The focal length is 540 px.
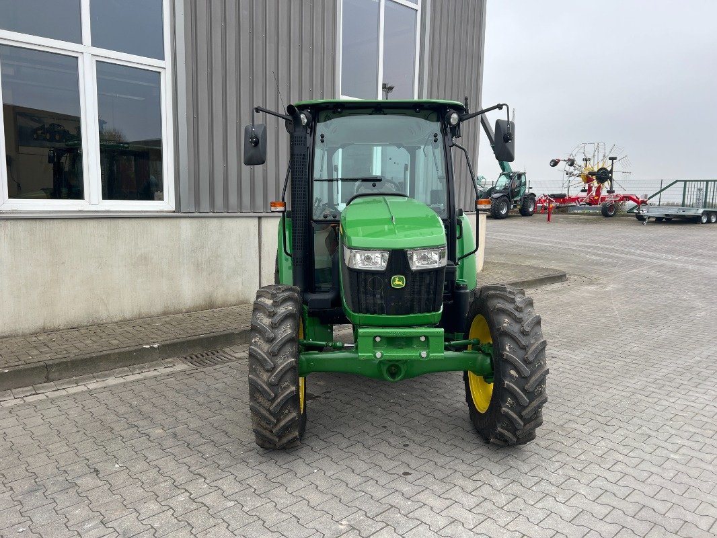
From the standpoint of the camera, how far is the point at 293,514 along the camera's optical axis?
9.88ft

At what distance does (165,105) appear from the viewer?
711 centimetres

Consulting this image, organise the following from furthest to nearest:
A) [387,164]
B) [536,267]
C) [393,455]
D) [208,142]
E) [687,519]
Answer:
[536,267] > [208,142] > [387,164] > [393,455] > [687,519]

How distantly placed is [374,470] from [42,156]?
5.31m

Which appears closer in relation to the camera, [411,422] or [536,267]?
[411,422]

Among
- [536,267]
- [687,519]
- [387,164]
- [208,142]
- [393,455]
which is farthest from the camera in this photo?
[536,267]

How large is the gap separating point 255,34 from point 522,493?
274 inches

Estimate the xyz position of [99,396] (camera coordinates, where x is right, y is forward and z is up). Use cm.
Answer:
(-230, 479, -113)

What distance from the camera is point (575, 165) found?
31609 millimetres

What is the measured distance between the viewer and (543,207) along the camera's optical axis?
1249 inches

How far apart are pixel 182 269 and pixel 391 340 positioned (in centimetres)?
449

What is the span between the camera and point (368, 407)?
454cm

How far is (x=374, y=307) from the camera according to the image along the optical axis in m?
3.69

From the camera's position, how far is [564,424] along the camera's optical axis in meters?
4.21

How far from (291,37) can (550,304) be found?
5949 mm

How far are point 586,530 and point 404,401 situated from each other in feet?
6.53

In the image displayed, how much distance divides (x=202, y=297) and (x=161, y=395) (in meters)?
2.84

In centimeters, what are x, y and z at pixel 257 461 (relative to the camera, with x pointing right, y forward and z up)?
(-68, 361, -129)

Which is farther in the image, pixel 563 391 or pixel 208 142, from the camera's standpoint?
pixel 208 142

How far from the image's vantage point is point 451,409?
4.50 meters

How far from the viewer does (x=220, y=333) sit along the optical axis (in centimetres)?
631

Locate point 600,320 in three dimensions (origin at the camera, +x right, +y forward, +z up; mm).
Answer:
(3530, 7875, -749)
